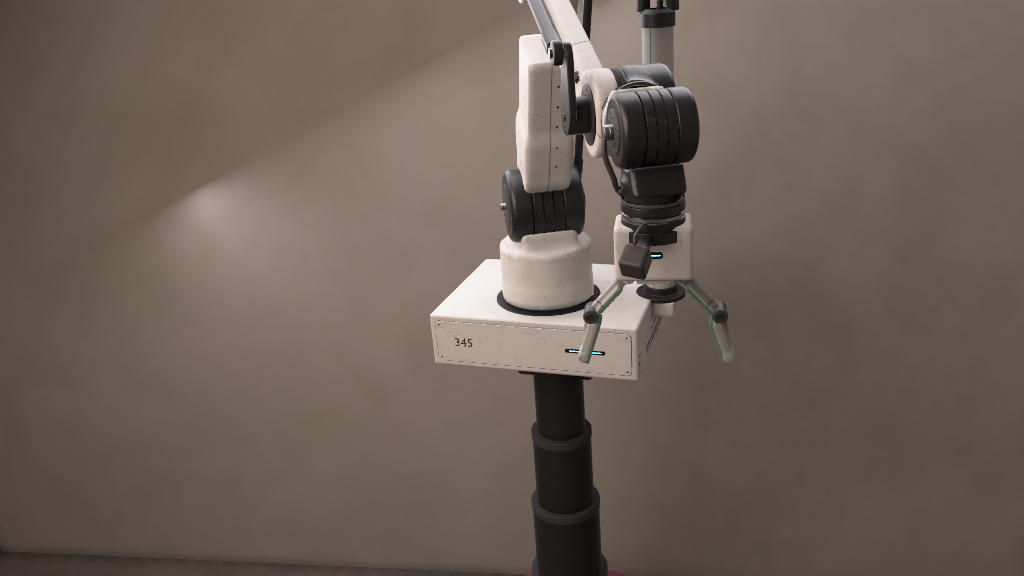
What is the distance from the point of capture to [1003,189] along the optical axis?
1935mm

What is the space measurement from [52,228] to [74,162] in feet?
0.693

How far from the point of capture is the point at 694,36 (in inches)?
75.35

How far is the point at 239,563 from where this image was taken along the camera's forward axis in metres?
2.682

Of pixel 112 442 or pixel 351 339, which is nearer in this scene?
pixel 351 339

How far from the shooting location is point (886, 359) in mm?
2124

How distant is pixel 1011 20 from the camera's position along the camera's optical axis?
1.808m

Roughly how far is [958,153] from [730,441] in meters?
0.882

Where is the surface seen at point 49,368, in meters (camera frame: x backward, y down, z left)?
(-2.521, 0.232, 1.335)

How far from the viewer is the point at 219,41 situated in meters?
2.081

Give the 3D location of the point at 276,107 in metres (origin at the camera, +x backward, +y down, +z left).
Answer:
(-2.121, -0.438, 0.572)

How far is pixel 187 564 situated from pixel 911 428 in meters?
2.125

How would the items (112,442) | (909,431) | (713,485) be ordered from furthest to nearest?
(112,442) → (713,485) → (909,431)

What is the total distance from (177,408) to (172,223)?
564 mm

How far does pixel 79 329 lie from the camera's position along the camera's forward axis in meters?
2.454

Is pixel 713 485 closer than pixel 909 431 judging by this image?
No

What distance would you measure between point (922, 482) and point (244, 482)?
1.868 m

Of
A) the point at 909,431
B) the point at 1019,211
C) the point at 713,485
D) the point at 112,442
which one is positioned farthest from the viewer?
the point at 112,442

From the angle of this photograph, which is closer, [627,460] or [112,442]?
[627,460]

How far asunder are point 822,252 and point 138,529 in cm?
215.9

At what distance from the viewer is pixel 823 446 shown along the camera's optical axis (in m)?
2.238

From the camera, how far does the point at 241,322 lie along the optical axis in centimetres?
236.4

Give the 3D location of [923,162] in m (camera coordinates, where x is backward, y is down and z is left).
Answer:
(-1.940, -0.279, -0.914)
